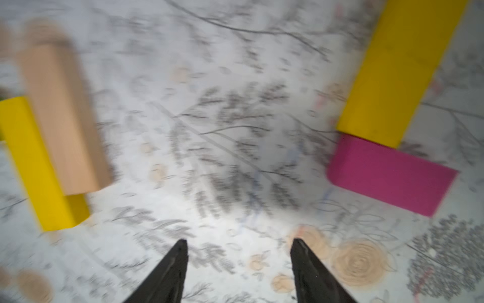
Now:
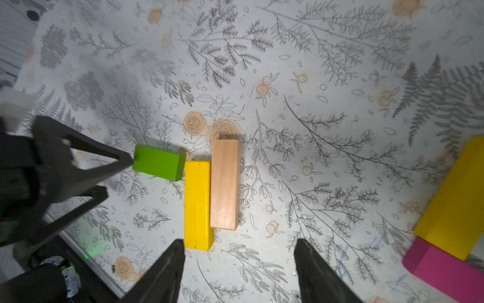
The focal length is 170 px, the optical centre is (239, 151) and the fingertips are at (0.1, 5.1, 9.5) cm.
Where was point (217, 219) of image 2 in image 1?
[68, 181]
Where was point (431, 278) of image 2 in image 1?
[359, 183]
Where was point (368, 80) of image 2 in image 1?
out of view
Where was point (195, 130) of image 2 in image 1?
[4, 52]
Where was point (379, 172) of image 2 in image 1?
[283, 51]
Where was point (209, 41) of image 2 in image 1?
out of view
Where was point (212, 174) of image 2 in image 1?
[36, 116]
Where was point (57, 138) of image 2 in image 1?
out of view
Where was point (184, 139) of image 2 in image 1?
out of view
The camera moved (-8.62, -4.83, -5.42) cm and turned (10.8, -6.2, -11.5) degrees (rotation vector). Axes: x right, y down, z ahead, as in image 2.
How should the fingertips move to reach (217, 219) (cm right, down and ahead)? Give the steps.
In image 1: (68, 181)
Lens distortion: small
With the camera's turn undone = (68, 181) rotated by (-10.8, 6.2, 11.5) degrees = (92, 179)
Parallax in x = 92 - 217 = -125 px
Pixels from centre = 92 - 239 = -147 px
Depth = (focal length * move right - pixels from centre * move ahead) / parallax = (170 * (-8.62) - (-147) * (-5.42)) / (-125) = (-1465.4 - 796.74) / (-125) = -2262.14 / (-125) = 18.1 cm
Right of the camera: about -2.4 cm
Down from the camera: about 6.8 cm
From the fingertips = (right, down, depth) - fingertips = (-2.4, 6.8, 18.1) - (0.1, 5.1, 9.5) = (-2.5, 1.7, 8.6) cm
Between the fingers? no
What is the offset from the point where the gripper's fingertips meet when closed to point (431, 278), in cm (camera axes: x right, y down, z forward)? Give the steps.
In image 1: (359, 183)
Lens distortion: small
With the camera's turn undone = (359, 183) rotated by (-10.8, 6.2, 11.5) degrees = (385, 252)
Parallax in x = 385 - 431 = -46 px
Pixels from centre = 385 - 239 = 146 px
Depth = (focal length * move right - pixels from centre * move ahead) / parallax = (170 * (-8.62) - 146 * (-5.42)) / (-46) = (-1465.4 - (-791.32)) / (-46) = -674.08 / (-46) = 14.7 cm
Right of the camera: about 16.7 cm
Down from the camera: about 10.3 cm
From the fingertips = (right, down, depth) - fingertips = (16.7, 10.3, 14.7) - (0.1, 5.1, 9.5) = (16.6, 5.2, 5.2) cm
Between the fingers? no
